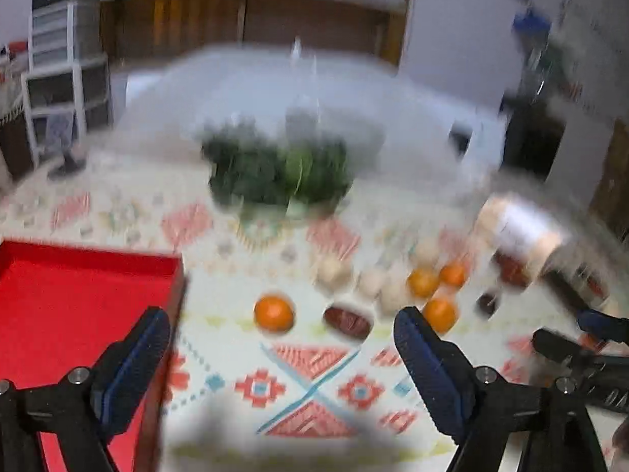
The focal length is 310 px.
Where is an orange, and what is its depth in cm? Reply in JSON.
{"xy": [272, 310], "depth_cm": 24.7}
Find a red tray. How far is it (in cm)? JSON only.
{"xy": [41, 310], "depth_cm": 22.8}
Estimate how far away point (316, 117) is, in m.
0.575
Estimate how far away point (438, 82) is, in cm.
133.2
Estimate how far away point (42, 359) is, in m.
0.188
